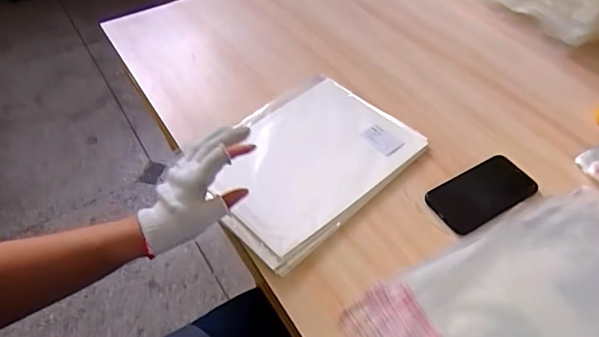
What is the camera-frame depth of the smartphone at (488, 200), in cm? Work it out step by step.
Opposite edges: (439, 218), (520, 169)
Actual size parallel to the image plane ≈ 13.0 cm
Apparent size = √((520 - 439)² + (218 - 169)²) = 95 px
Focal length ≈ 460 px
Distance from the camera = focal length × actual size / apparent size = 460 × 13.0 / 95 = 62.9 cm
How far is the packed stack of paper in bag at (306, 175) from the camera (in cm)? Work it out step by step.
Opposite edges: (232, 231), (373, 105)
Actual size parallel to the image plane ≈ 26.9 cm
Apparent size = √((373 - 232)² + (231 - 105)²) = 189 px
Distance from the camera = focal length × actual size / apparent size = 460 × 26.9 / 189 = 65.5 cm
